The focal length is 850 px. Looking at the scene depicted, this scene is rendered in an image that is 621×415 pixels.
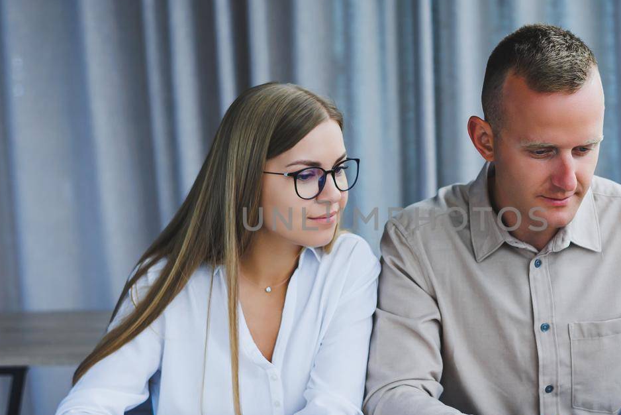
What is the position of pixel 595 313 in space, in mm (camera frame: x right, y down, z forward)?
(520, 193, 1516)

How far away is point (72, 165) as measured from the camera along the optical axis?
3.12 m

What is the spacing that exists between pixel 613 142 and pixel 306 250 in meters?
1.34

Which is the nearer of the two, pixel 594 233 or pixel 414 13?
pixel 594 233

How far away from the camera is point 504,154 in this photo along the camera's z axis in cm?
151

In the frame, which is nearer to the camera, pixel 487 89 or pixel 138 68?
pixel 487 89

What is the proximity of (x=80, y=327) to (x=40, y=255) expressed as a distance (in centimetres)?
61

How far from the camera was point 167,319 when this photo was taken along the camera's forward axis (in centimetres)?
152

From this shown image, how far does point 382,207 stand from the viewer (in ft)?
9.04

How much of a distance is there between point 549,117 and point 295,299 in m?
0.55

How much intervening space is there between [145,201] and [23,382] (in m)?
0.82

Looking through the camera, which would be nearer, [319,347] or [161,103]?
[319,347]

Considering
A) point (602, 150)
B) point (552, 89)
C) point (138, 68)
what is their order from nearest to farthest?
1. point (552, 89)
2. point (602, 150)
3. point (138, 68)

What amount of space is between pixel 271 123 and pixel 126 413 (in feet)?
2.13

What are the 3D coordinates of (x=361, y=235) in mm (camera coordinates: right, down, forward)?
(171, 95, 2863)

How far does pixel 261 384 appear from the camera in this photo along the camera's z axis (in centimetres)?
151

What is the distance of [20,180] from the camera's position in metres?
3.11

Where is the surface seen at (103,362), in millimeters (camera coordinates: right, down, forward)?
(-345, 260, 1468)

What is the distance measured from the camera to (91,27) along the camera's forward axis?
119 inches

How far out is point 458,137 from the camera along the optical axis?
2.66 meters

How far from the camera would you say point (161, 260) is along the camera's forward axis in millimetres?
1607

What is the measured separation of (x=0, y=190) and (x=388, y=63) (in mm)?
1491

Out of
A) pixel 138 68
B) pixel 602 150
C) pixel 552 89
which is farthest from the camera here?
pixel 138 68
